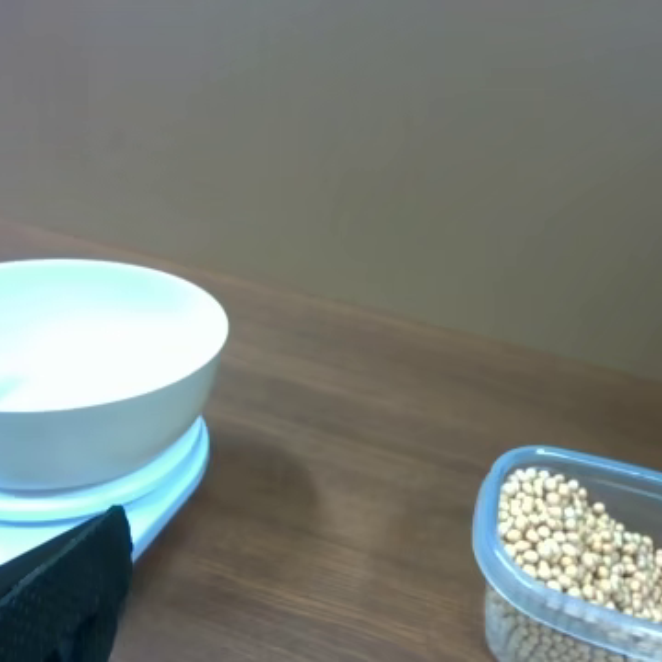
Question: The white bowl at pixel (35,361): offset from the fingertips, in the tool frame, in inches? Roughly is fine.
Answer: 9 inches left, 4 inches down and 10 inches forward.

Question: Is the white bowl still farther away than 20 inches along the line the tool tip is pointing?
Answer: No.

